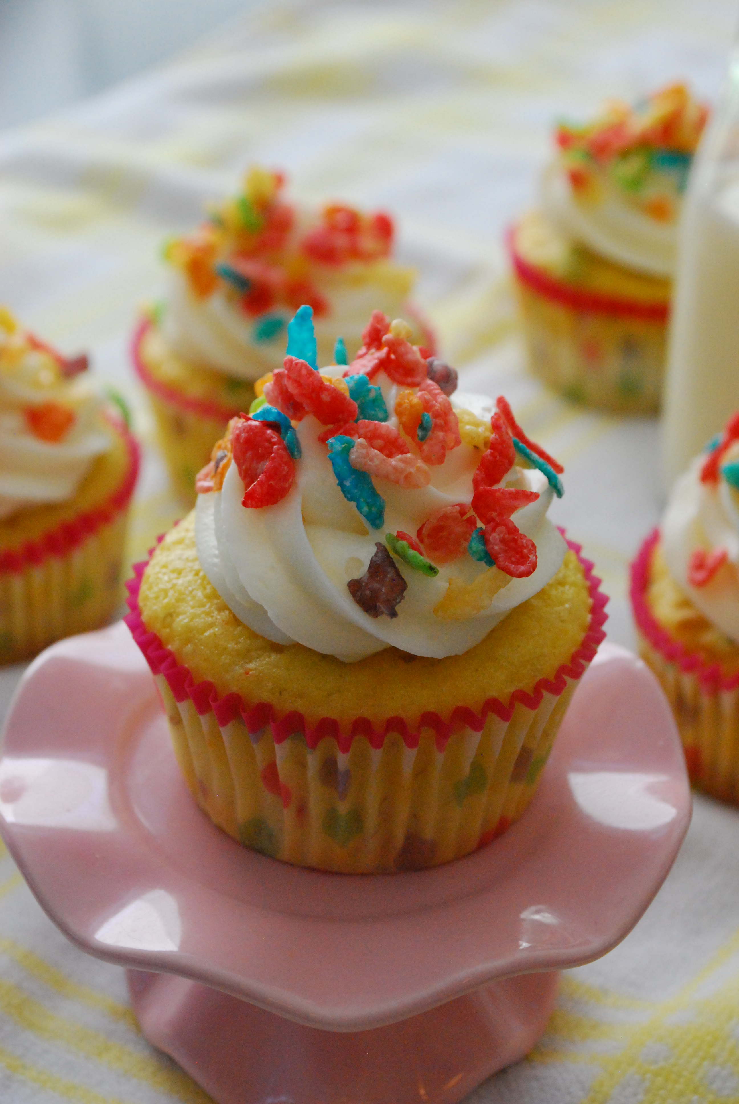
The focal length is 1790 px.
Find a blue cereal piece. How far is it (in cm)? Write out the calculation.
Pixel: (355, 482)
Edge pixels: (330, 437), (380, 528)
Span in the image = √((380 − 330)² + (528 − 437)²) = 104 px
True span ≈ 1.4 cm
Depth = focal length × true span / span in the image = 1790 × 1.4 / 104 = 24.1 cm
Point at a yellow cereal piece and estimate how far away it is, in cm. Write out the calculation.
Pixel: (471, 595)
Edge pixels: (434, 615), (509, 575)
Span in the image = √((509 − 434)² + (615 − 575)²) = 85 px
True span ≈ 1.2 cm
Depth = focal length × true span / span in the image = 1790 × 1.2 / 85 = 25.3 cm
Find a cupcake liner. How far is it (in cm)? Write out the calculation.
Pixel: (361, 764)
Edge pixels: (179, 761), (544, 764)
Span in the image = √((544 − 179)² + (764 − 761)²) = 365 px
True span ≈ 5.3 cm
Depth = focal length × true span / span in the image = 1790 × 5.3 / 365 = 26.0 cm
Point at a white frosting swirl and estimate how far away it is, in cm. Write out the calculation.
Pixel: (338, 548)
Edge pixels: (199, 558), (563, 544)
Span in the image = √((563 − 199)² + (558 − 544)²) = 364 px
True span ≈ 5.1 cm
Depth = focal length × true span / span in the image = 1790 × 5.1 / 364 = 25.1 cm
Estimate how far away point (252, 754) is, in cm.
26.2
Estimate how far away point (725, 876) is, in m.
0.313
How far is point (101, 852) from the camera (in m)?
0.258
